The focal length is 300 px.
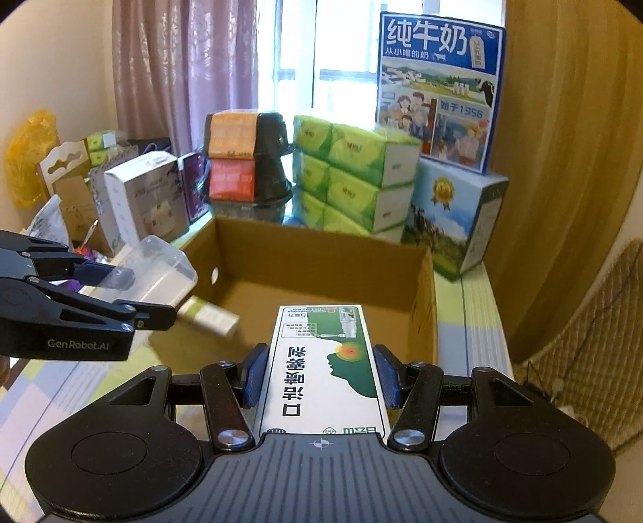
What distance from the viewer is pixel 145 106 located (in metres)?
1.384

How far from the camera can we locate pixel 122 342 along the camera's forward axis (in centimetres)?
12.2

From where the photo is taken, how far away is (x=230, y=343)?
0.273m

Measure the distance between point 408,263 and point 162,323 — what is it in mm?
336

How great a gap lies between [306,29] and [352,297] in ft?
4.923

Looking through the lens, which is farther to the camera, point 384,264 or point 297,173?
point 297,173

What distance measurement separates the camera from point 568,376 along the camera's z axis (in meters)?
0.592

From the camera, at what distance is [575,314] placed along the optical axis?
0.658 meters

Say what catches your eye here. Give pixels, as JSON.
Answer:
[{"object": "clear tray", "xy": [156, 270]}]

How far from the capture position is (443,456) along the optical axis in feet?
0.161

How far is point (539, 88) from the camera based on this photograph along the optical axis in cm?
40.5

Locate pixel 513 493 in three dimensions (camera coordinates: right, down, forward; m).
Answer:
(0.034, 0.039, 0.035)

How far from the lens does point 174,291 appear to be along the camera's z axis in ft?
0.652

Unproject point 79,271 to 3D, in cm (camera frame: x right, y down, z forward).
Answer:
(-17.9, -0.5, 16.9)

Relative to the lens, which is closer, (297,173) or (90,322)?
(90,322)

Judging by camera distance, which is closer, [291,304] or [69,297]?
[69,297]

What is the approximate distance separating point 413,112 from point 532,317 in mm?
718

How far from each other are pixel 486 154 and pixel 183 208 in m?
0.622
